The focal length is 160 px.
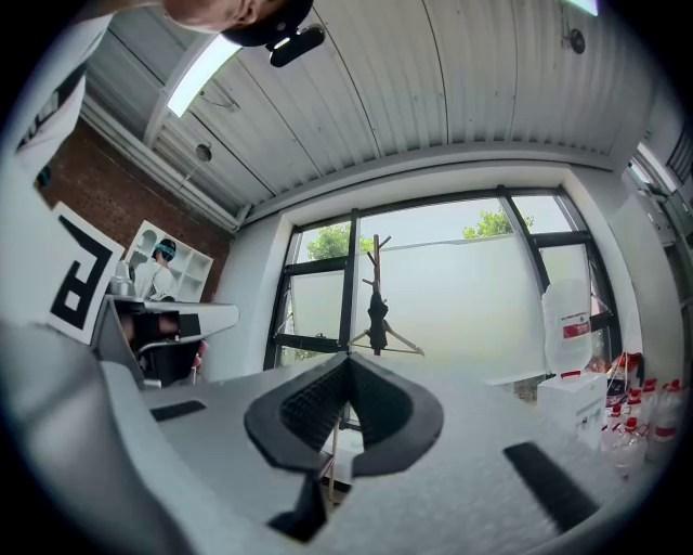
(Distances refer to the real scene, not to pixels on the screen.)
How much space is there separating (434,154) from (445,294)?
1.31 metres

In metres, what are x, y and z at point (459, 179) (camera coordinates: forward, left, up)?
(1.298, -1.114, 0.929)

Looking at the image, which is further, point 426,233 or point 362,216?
point 362,216

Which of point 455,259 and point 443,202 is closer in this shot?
point 455,259

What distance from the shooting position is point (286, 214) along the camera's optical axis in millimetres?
2046

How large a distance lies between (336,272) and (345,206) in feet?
2.62

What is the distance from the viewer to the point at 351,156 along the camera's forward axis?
154.9 centimetres

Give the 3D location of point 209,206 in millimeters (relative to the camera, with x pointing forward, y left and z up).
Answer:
(1782, 1923, 929)

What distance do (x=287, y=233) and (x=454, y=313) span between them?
6.967ft

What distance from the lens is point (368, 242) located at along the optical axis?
1763 millimetres

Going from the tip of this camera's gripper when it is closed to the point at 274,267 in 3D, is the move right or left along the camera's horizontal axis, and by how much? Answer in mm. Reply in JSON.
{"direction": "left", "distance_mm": 871}

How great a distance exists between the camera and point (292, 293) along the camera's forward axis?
197.8 centimetres

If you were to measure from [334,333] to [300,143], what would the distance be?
2.02 m

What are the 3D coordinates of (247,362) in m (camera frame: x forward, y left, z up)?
(1.360, 0.997, -0.895)

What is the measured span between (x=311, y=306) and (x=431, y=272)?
1302mm

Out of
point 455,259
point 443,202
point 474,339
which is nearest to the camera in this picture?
point 474,339

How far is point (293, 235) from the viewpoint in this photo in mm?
2201

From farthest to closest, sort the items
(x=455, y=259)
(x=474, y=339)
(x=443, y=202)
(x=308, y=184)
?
(x=308, y=184) > (x=443, y=202) > (x=455, y=259) > (x=474, y=339)

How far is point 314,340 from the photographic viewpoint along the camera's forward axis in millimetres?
1453

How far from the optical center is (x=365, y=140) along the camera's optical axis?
1.36m

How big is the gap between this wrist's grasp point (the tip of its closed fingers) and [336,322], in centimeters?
159.3

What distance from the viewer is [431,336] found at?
1162 millimetres

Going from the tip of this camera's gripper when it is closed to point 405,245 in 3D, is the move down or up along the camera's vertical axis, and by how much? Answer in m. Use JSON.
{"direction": "up", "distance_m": 0.323}

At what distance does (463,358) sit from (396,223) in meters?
1.42

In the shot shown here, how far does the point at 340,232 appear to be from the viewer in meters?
2.02

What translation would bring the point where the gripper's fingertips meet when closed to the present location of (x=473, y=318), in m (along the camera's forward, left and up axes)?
(0.956, -0.993, -0.299)

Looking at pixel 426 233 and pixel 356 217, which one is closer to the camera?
pixel 426 233
